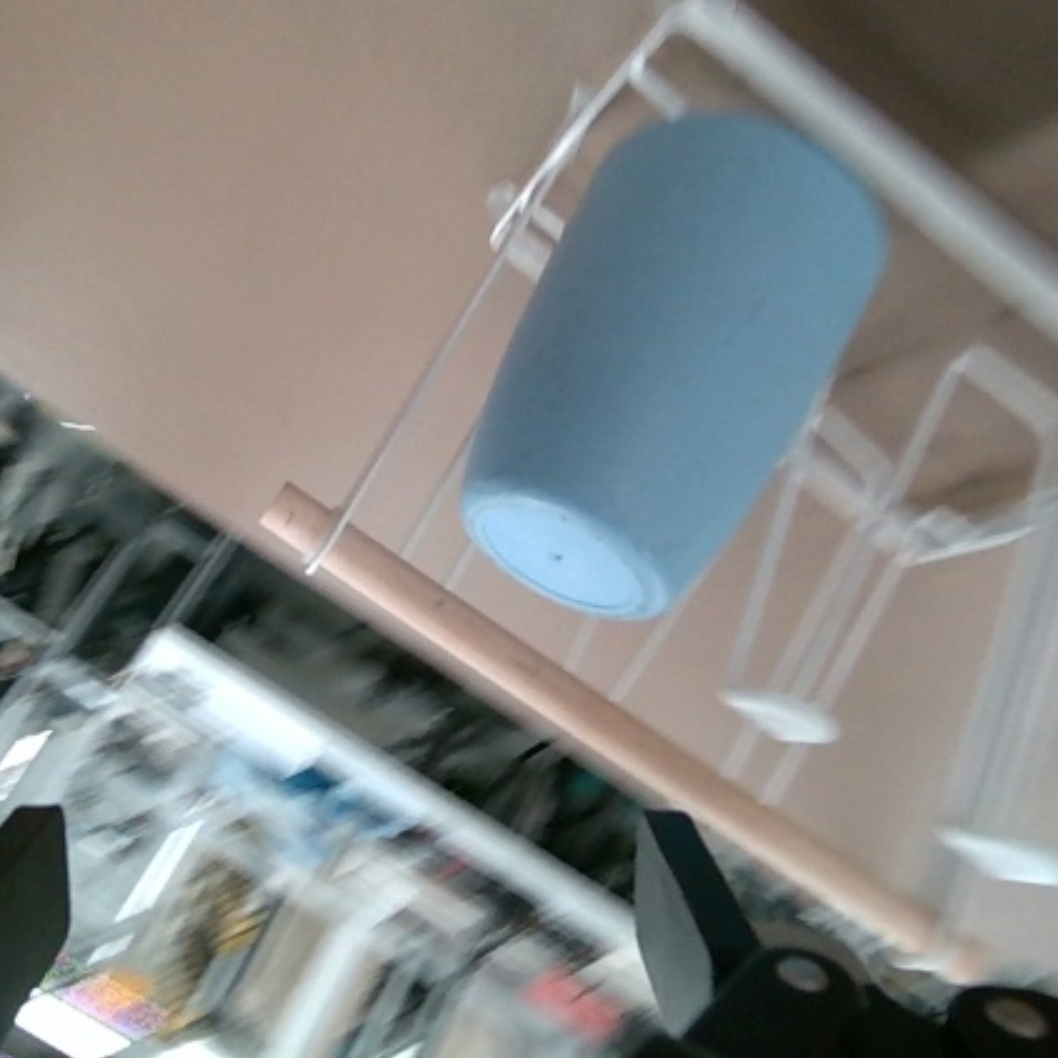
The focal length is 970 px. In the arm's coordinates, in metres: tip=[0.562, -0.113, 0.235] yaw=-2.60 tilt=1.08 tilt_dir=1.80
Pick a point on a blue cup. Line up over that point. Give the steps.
Blue cup: at (676, 361)
Going straight down, the gripper lands at: (565, 481)
Error right in the picture ≈ 0.010 m
Error up in the picture ≈ 0.008 m
Picture right, in the arm's axes = (cos(yaw), sin(yaw)) = (cos(-2.60), sin(-2.60)) = (-0.857, -0.516)
Picture up, in the arm's axes = (-sin(yaw), cos(yaw)) = (0.516, -0.857)
Move = error right × picture right + error up × picture up = 0.010 × (-0.857, -0.516) + 0.008 × (0.516, -0.857) = (-0.004, -0.012) m
New position = tip + move = (0.562, -0.113) + (-0.004, -0.012) = (0.558, -0.125) m
Length of the move = √((-0.004)² + (-0.012)²) = 0.013 m
Lined up to begin with (within 0.02 m)? 0.013 < 0.02, so yes
